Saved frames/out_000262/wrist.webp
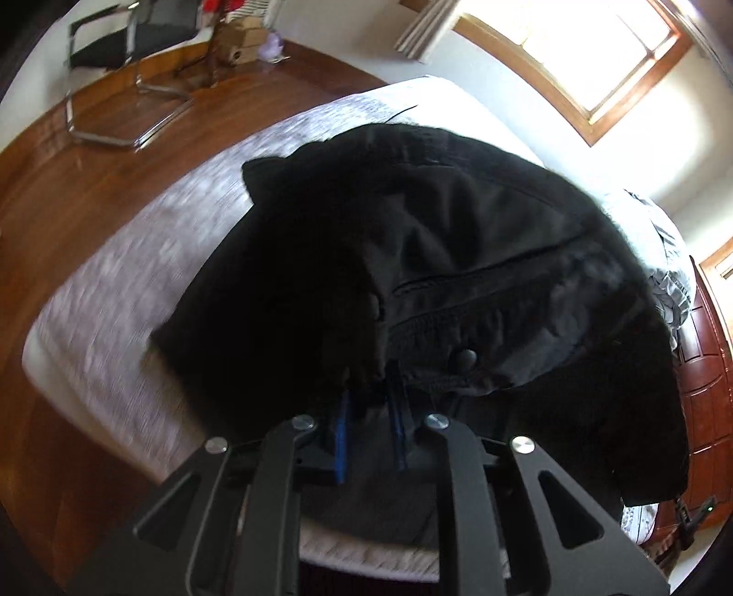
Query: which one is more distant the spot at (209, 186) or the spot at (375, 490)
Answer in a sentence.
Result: The spot at (209, 186) lies farther out.
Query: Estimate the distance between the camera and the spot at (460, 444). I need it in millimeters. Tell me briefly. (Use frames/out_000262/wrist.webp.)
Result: Close to 66 mm.
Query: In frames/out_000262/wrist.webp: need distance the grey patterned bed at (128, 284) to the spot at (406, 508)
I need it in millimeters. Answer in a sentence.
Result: I get 286 mm.
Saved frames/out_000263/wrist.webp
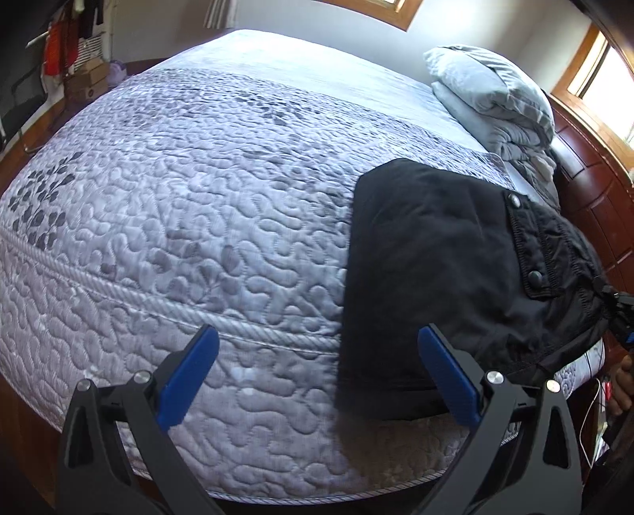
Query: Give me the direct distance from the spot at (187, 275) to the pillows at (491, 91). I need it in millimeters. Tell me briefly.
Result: Close to 1184 mm.
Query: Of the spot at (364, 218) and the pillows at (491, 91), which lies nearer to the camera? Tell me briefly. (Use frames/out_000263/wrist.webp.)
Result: the spot at (364, 218)
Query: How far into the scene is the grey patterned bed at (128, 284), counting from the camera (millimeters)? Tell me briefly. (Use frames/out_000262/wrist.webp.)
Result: About 167 mm from the camera.
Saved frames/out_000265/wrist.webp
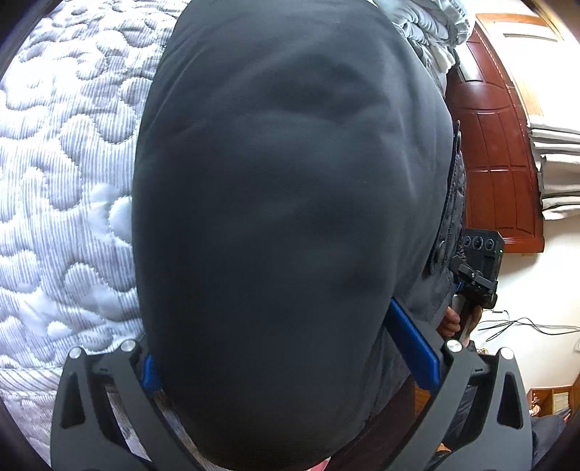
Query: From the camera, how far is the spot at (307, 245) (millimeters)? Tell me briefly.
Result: Around 68 mm.
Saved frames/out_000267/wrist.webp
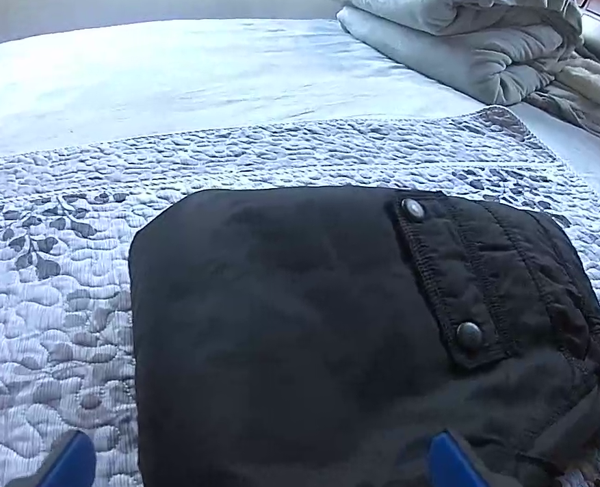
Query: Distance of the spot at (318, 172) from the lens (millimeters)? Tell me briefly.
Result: 509 mm, roughly.
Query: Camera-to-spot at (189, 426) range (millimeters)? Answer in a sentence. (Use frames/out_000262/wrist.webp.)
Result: I'd estimate 153 mm.
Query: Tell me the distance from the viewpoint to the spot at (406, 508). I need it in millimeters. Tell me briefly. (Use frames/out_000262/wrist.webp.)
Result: 175 mm, roughly.
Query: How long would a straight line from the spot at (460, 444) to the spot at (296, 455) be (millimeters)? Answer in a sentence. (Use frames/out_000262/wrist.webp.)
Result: It comes to 44 mm.
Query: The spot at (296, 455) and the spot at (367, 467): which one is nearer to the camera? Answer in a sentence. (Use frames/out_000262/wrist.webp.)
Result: The spot at (296, 455) is in front.
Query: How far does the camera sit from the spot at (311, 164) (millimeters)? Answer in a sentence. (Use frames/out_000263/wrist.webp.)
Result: It's roughly 325 mm from the lens.
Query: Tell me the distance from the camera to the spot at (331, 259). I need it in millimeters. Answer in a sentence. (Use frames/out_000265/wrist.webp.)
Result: The camera is 71 mm from the spot at (331, 259).
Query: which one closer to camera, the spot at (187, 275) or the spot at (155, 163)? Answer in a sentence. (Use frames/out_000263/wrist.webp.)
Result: Pretty sure it's the spot at (187, 275).
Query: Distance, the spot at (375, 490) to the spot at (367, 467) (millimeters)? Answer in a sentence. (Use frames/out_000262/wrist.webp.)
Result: It's about 21 mm.
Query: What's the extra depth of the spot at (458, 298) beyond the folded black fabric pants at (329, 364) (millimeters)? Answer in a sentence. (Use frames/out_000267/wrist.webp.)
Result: It's 42 mm deeper.
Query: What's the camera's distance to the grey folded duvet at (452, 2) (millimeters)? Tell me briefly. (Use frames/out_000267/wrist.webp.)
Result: Close to 809 mm.
